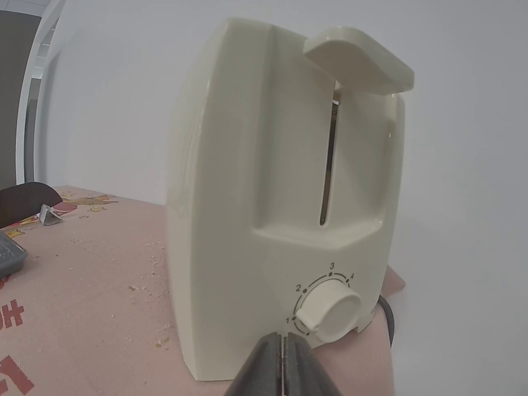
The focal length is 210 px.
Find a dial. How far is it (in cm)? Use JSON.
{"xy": [325, 309], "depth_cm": 8.7}
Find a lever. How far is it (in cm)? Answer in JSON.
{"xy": [359, 60], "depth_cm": 5.9}
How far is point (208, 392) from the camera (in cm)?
8.4
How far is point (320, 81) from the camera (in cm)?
7.4
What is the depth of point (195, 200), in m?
0.066
